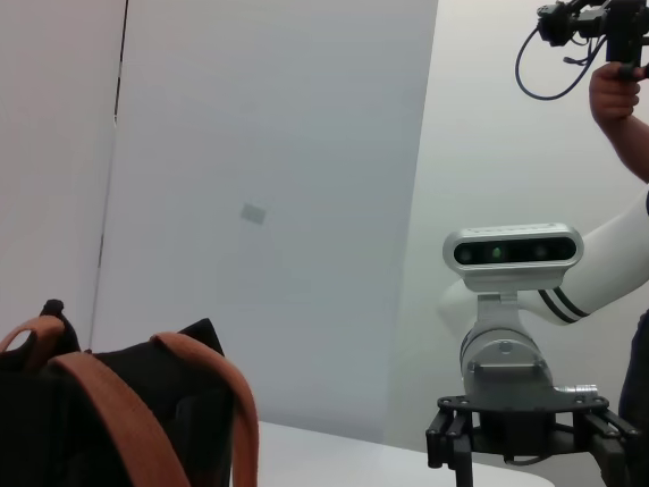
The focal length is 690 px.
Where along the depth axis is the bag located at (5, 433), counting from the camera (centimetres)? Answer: about 22 centimetres
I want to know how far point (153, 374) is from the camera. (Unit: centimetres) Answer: about 33 centimetres
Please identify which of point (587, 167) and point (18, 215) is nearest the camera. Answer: point (18, 215)
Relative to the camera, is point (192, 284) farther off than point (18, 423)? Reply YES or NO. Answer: YES
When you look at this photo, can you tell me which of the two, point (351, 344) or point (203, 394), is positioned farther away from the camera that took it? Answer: point (351, 344)
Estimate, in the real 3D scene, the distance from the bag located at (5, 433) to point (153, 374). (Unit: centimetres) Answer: about 11 centimetres
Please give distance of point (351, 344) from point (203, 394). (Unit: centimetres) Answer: about 56 centimetres
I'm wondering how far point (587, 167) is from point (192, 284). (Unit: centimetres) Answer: about 146 centimetres
